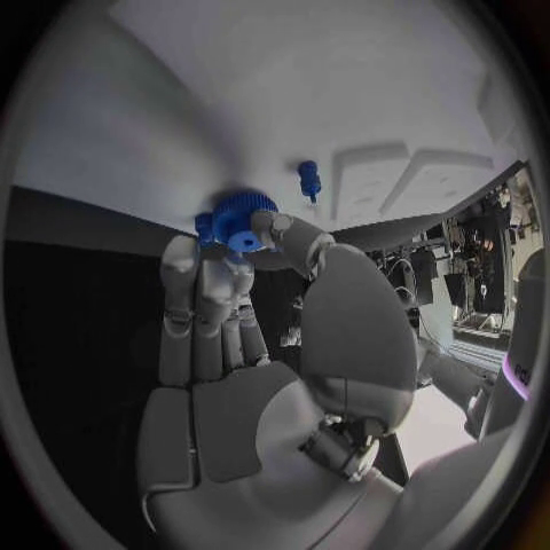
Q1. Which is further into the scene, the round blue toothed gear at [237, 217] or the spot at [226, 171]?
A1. the round blue toothed gear at [237, 217]

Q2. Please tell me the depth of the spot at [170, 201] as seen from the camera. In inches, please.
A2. 4.0 in

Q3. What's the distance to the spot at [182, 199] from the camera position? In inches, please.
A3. 4.2 in

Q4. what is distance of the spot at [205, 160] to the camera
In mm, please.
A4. 77 mm

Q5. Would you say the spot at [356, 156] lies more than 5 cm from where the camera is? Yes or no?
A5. yes

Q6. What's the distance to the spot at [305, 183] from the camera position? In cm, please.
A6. 9.2 cm

